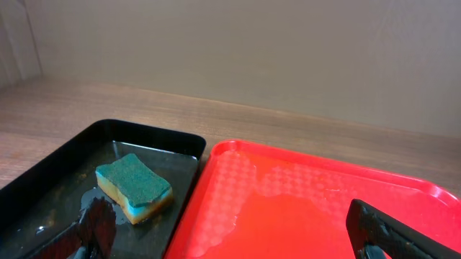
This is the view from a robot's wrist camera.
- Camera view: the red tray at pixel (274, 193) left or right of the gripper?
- right
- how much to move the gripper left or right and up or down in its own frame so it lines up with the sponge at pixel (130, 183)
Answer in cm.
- left 12.2cm and down 11.2cm
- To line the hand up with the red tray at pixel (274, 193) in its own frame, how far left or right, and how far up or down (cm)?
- right 6.4cm and down 16.4cm
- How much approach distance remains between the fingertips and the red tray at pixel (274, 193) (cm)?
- roughly 19.7cm
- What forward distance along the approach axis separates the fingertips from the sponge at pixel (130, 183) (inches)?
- roughly 6.1in
